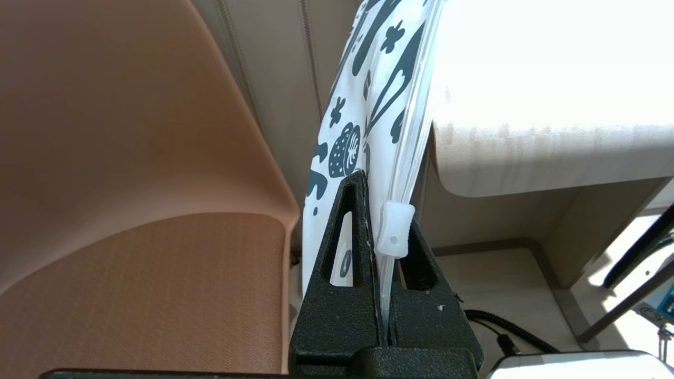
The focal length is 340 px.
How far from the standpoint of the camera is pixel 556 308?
118.5 cm

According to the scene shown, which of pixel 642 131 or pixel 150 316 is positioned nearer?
pixel 642 131

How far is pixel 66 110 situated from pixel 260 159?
300 mm

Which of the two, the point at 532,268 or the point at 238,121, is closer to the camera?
the point at 238,121

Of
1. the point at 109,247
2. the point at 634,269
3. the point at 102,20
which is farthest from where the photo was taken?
the point at 634,269

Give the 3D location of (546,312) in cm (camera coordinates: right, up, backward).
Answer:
(73.2, -41.2, -118.4)

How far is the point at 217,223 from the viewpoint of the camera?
640 mm

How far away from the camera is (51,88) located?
0.493m

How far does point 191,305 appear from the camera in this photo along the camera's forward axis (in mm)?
506

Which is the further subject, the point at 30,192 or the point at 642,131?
the point at 30,192

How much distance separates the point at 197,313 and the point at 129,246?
23.1cm

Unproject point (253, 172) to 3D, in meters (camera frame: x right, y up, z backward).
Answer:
(-0.155, 0.041, -0.633)

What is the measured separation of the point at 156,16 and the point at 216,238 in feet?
1.180

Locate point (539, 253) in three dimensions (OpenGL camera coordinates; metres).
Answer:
(0.761, -0.223, -1.276)

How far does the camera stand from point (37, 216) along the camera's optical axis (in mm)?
617

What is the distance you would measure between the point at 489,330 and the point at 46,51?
1.336 meters

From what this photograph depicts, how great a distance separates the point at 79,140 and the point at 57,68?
0.129 metres

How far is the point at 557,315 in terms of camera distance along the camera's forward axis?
117.3 cm

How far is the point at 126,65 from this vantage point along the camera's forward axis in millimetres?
496

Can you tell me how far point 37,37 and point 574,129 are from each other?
0.615 metres

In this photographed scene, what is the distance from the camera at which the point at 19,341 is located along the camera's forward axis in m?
0.504

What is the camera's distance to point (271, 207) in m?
0.666

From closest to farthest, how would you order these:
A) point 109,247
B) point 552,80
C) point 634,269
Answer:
point 552,80, point 109,247, point 634,269
